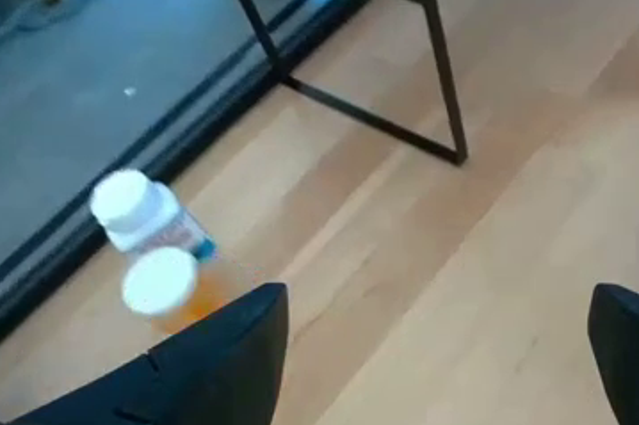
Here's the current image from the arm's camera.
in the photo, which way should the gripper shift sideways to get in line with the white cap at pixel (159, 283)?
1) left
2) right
1

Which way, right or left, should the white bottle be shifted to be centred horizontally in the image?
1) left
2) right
2

